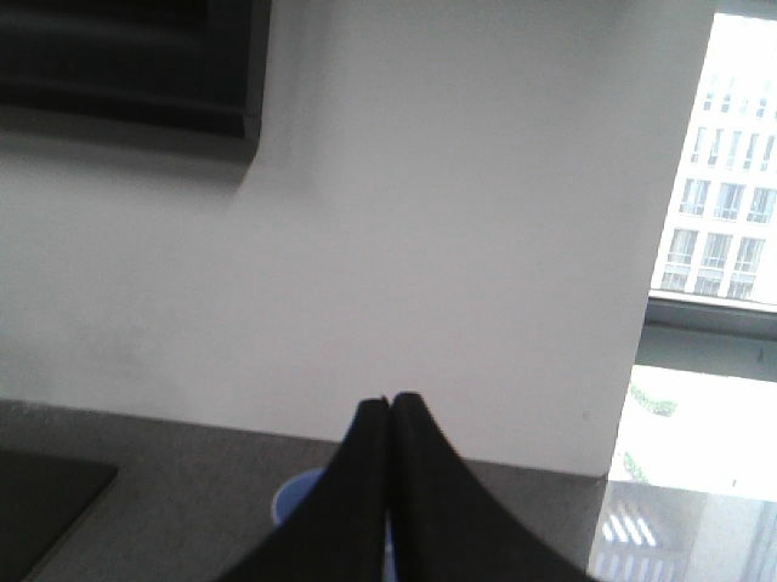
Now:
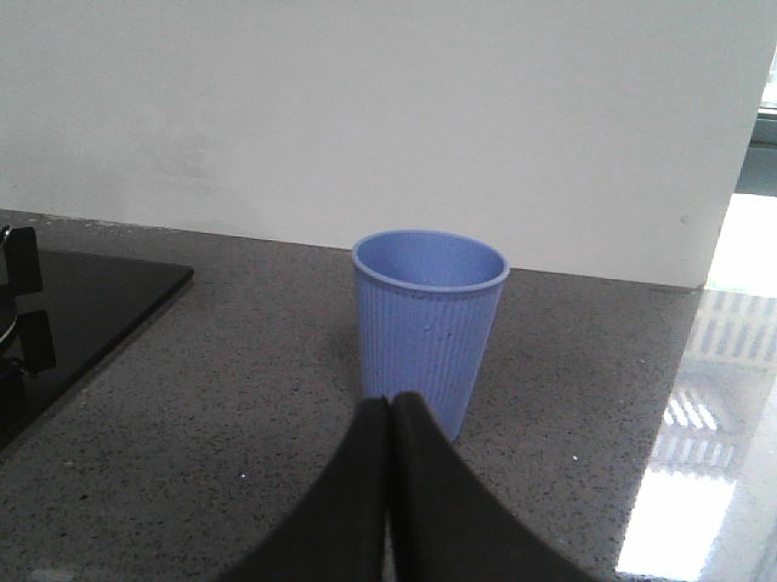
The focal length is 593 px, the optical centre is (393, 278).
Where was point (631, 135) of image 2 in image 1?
[535, 341]
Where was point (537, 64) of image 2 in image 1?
[452, 278]
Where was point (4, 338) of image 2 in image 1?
out of view
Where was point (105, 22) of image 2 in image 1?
[55, 221]
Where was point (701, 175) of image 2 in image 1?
[596, 377]
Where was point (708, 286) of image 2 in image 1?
[611, 476]
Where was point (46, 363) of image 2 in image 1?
out of view
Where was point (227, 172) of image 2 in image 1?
[162, 359]
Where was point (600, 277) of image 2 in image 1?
[514, 464]
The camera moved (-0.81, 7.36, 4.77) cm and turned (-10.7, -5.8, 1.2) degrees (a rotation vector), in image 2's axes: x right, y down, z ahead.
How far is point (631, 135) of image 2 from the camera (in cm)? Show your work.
Same point in image 1: (535, 341)
Lens distortion: small
Corrected for the turn = (535, 341) rotated by (10.7, 5.8, -1.2) degrees = (600, 226)
Parallax in y = 226 - 135 = 91 px
Pixels from centre = 226 - 278 = -52 px
Depth = (focal length · move down - pixels from centre · move ahead) / parallax = (593 · 7.36 - (-52) · 4.77) / 91 = (4364.48 - (-248.04)) / 91 = 4612.52 / 91 = 50.7 cm
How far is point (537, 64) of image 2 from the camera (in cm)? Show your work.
Same point in image 1: (452, 278)
Lens distortion: small
Corrected for the turn = (452, 278) rotated by (10.7, 5.8, -1.2) degrees = (514, 163)
Parallax in y = 163 - 64 = 99 px
Pixels from centre = 163 - 278 = -115 px
Depth = (focal length · move down - pixels from centre · move ahead) / parallax = (593 · 7.36 - (-115) · 4.77) / 99 = (4364.48 - (-548.55)) / 99 = 4913.03 / 99 = 49.6 cm
